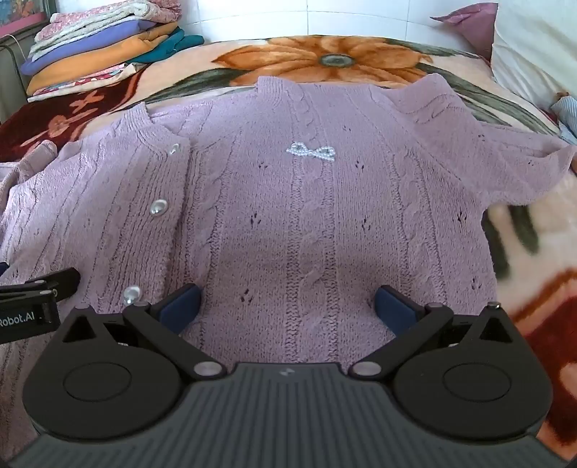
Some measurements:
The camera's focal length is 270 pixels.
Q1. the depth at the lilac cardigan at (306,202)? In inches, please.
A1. 6.7 inches

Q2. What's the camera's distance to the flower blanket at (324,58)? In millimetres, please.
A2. 493 millimetres

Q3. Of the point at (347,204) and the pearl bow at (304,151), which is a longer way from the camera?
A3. The pearl bow at (304,151)

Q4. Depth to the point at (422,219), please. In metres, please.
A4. 0.162 metres

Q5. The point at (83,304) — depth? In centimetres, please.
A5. 12.3 centimetres

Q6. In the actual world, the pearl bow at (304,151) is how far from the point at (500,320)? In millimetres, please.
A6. 169 millimetres

